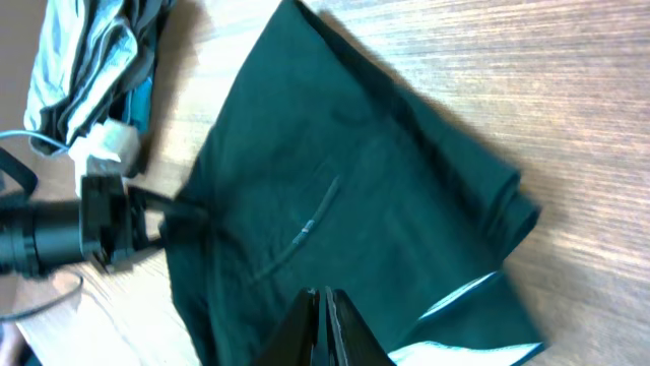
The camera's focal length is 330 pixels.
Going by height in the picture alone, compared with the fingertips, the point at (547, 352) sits lower.
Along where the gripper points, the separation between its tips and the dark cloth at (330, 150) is 16.8 cm.
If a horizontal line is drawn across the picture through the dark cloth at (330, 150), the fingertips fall below it.
